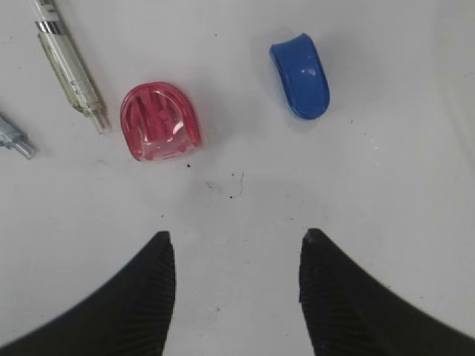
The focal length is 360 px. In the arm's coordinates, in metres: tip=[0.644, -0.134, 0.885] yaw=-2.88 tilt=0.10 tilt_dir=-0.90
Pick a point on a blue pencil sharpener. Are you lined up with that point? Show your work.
Blue pencil sharpener: at (300, 73)
Where the gripper would land: (239, 156)
Error right in the image ≈ 0.027 m
Error up in the image ≈ 0.049 m
Image right, in the arm's axes = (cos(yaw), sin(yaw)) = (cos(-2.88), sin(-2.88)) = (-0.966, -0.259)
Image up, in the arm's axes = (-sin(yaw), cos(yaw)) = (0.259, -0.966)
Move = error right * image right + error up * image up = 0.027 * (-0.966, -0.259) + 0.049 * (0.259, -0.966) = (-0.013, -0.054) m
Target = tip + move = (0.644, -0.134) + (-0.013, -0.054) = (0.631, -0.188) m
Distance to move = sqrt((-0.013)^2 + (-0.054)^2) = 0.056 m
Lined up (within 0.02 m)? 0.056 >= 0.02, so no
